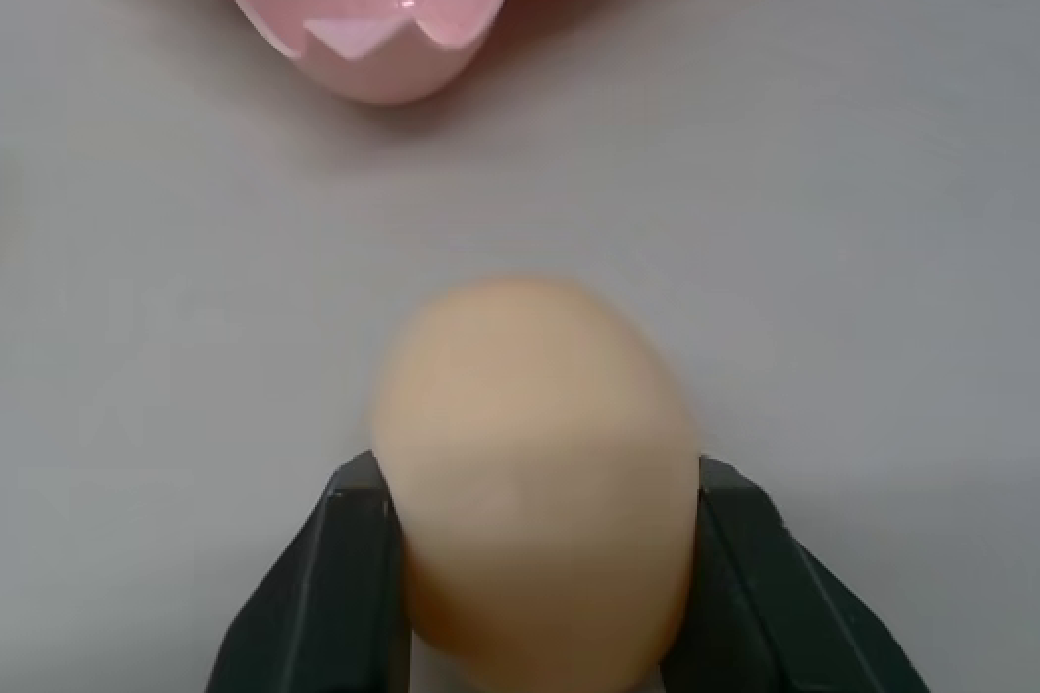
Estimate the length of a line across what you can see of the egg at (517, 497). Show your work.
True size: about 3.1 cm
Endpoints: (401, 523), (697, 459)
Size in pixels = sqrt((697 - 401)^2 + (523 - 459)^2) = 303 px
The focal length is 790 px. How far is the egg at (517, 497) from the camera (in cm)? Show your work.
Distance from the camera = focal length * true size / size in pixels = 790 * 3.1 / 303 = 8.1 cm
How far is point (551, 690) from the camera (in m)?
0.078
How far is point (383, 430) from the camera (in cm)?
8.4
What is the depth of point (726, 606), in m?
0.070
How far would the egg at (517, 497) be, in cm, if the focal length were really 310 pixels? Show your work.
Distance from the camera = focal length * true size / size in pixels = 310 * 3.1 / 303 = 3.2 cm
